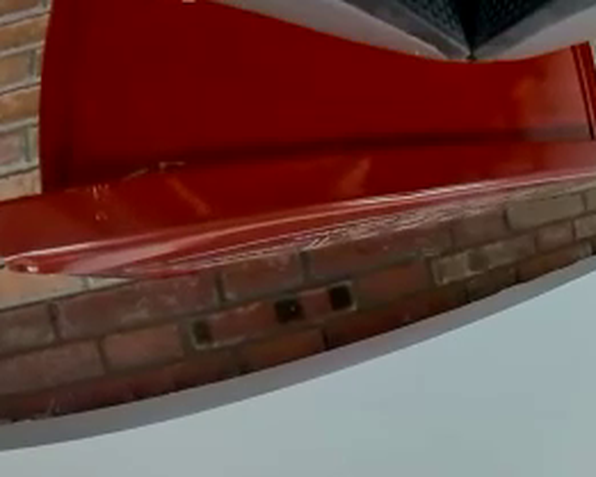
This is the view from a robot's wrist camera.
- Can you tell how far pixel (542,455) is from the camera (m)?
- 0.374 m.
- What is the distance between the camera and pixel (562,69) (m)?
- 0.163 m.
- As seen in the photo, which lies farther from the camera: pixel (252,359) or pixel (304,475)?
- Pixel (252,359).
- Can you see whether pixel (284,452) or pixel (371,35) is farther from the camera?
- Pixel (284,452).
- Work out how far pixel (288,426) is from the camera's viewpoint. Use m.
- 0.357 m.
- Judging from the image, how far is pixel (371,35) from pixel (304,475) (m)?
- 0.412 m.
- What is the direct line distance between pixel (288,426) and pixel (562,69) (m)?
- 0.406 m.
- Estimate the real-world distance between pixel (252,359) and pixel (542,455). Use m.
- 0.451 m.
